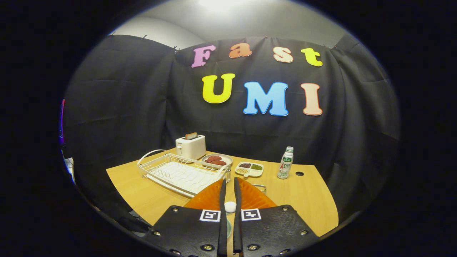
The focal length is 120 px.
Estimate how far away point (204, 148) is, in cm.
84.2
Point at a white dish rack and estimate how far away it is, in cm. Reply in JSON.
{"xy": [179, 173], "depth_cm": 53.6}
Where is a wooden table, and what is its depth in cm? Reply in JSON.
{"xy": [307, 199], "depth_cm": 32.5}
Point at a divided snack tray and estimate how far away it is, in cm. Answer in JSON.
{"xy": [250, 169], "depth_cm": 63.3}
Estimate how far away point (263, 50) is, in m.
0.740
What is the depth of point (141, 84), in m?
0.727
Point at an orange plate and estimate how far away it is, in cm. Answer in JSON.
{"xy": [210, 198], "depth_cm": 8.3}
